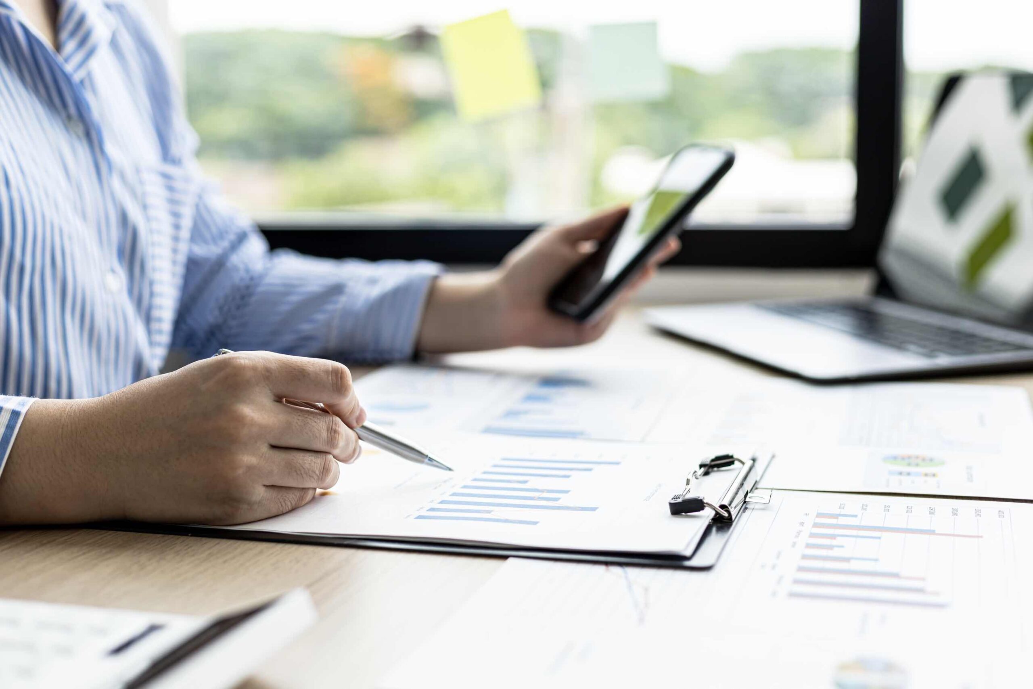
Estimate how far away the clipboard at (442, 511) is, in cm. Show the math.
Edge pixels: (114, 524), (723, 554)
Real size ≈ 30.7 cm
Size in pixels = √((723 - 114)² + (554 - 524)²) = 610 px
Focal length ≈ 1040 px
Depth = focal length · real size / size in pixels = 1040 · 30.7 / 610 = 52.3 cm
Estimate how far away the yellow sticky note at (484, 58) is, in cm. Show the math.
Edge pixels: (477, 16), (503, 114)
Real size ≈ 13.5 cm
Size in pixels = √((503 - 477)² + (114 - 16)²) = 101 px
Depth = focal length · real size / size in pixels = 1040 · 13.5 / 101 = 139.0 cm
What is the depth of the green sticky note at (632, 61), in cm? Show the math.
Edge pixels: (585, 62), (664, 62)
Real size ≈ 10.5 cm
Size in pixels = 664 - 585 = 79 px
Depth = focal length · real size / size in pixels = 1040 · 10.5 / 79 = 138.2 cm
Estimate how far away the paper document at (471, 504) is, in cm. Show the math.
Edge pixels: (233, 527), (694, 549)
Real size ≈ 25.9 cm
Size in pixels = √((694 - 233)² + (549 - 527)²) = 462 px
Depth = focal length · real size / size in pixels = 1040 · 25.9 / 462 = 58.3 cm
